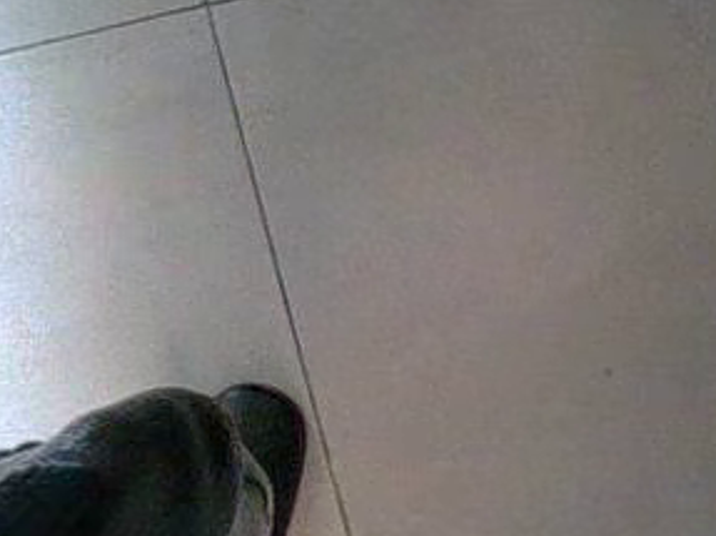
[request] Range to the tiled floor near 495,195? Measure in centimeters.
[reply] Around 64.4 centimeters.
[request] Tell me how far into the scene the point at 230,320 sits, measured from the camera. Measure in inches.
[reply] 25.5 inches, roughly.
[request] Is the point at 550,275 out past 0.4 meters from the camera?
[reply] Yes
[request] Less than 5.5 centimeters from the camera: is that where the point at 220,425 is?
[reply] No
